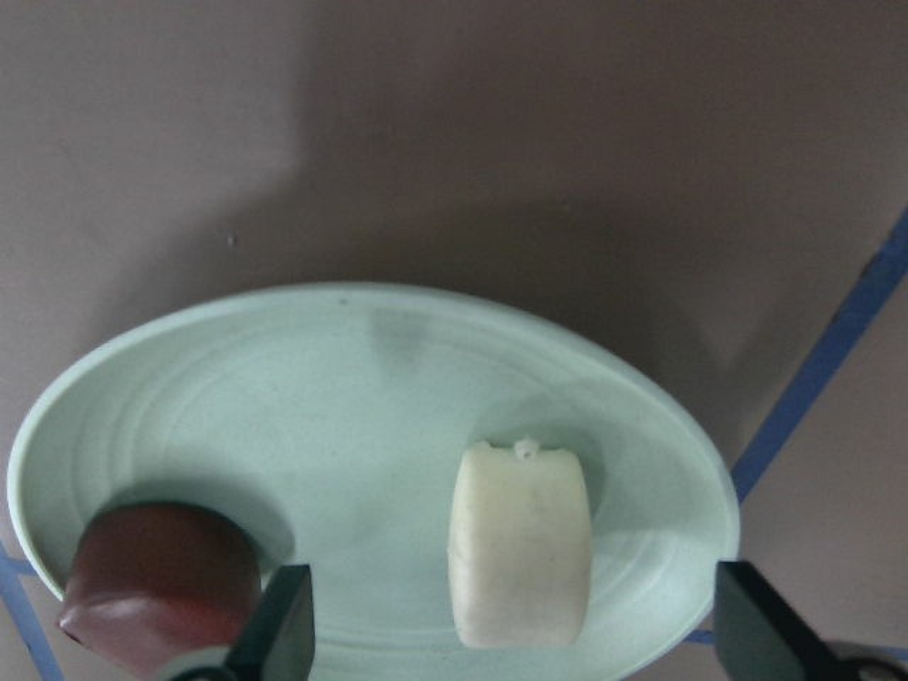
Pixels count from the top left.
Prompt: If this photo is mirrored horizontally, which side of the cream bun at <521, 542> will the brown bun at <161, 582> be on, right or left?
Options: left | right
Response: right

Prompt: If I'm looking into the lens and want the cream bun at <521, 542> moved next to the brown bun at <161, 582>, do I move it to my right or left?
Options: left | right
Response: right

